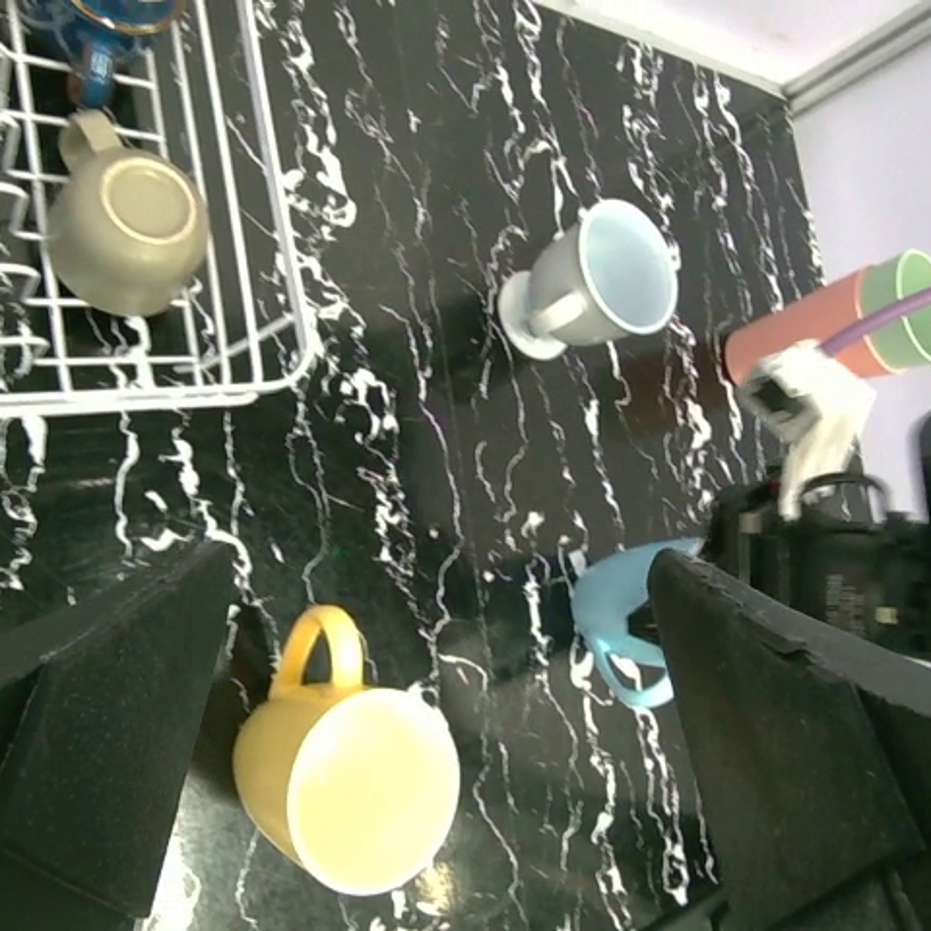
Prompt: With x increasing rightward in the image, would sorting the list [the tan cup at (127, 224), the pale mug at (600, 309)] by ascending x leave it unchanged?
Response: yes

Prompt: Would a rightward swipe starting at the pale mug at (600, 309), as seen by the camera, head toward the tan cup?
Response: no

